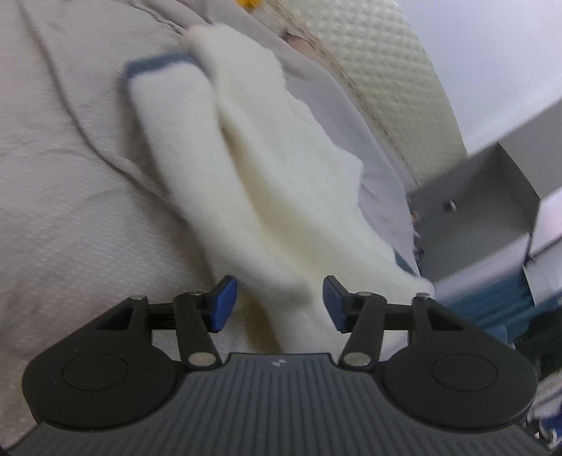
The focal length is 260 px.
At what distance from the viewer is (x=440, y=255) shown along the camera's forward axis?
1586 millimetres

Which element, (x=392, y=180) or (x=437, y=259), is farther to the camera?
(x=437, y=259)

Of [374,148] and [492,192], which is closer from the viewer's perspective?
[374,148]

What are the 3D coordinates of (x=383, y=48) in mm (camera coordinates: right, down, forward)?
(376, -635, 760)

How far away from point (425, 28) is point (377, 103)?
401 mm

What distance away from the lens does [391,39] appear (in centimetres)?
73.1

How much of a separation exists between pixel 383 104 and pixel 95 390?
44.69 inches

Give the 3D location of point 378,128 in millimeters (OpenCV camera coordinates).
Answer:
(420, -400, 1032)

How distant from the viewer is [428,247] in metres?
1.647

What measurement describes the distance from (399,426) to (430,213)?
1784mm

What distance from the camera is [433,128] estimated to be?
41.14 inches

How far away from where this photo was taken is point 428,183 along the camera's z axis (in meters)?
1.317

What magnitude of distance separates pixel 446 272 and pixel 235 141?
1824mm

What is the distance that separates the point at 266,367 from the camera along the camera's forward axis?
2.28 inches

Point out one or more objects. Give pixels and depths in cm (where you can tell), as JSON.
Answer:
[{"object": "grey open box", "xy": [474, 210], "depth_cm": 147.9}, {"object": "grey bed sheet", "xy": [70, 175]}, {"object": "cream-white fleecy garment", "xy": [281, 168]}, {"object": "navy cuff", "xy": [158, 65]}]

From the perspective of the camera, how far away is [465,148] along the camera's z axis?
1.155 metres

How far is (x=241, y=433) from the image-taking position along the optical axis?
3.8cm

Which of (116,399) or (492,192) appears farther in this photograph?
(492,192)
